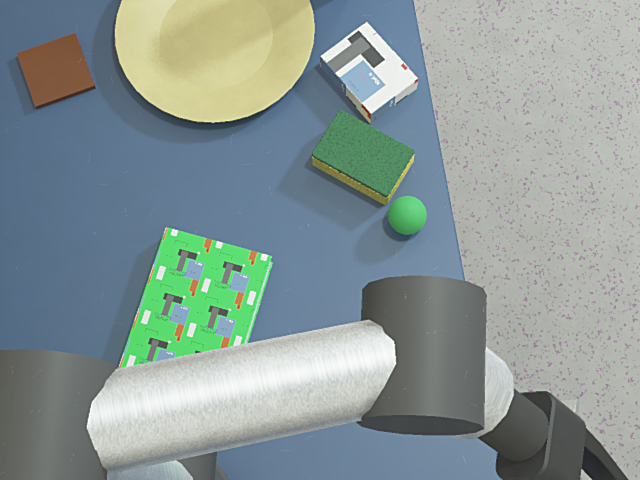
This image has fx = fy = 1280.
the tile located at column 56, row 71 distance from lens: 1.50 m
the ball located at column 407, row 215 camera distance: 1.40 m
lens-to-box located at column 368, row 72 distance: 1.47 m
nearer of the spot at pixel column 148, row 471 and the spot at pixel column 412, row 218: the spot at pixel column 148, row 471
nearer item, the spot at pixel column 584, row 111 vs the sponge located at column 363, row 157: the sponge located at column 363, row 157
